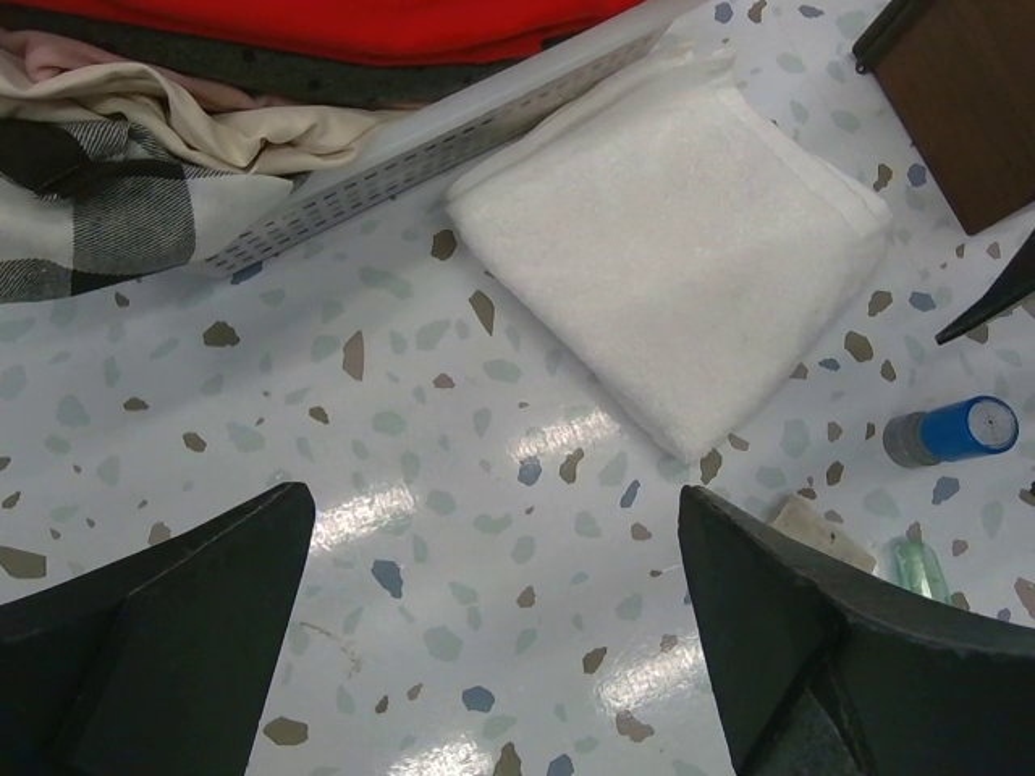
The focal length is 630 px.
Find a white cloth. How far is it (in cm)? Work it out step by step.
Pixel: (681, 243)
Endpoints: (563, 109), (801, 355)
Apparent size = sqrt((801 - 563)**2 + (355 - 109)**2) = 342 px
Real size ~ 18.1 cm
Distance from the camera = focal length * real size / apparent size = 630 * 18.1 / 342 = 33.3 cm
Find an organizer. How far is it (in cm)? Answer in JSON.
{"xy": [447, 130], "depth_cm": 25.7}
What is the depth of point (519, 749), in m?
0.302
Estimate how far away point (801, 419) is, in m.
0.342
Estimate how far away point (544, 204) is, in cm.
32.1
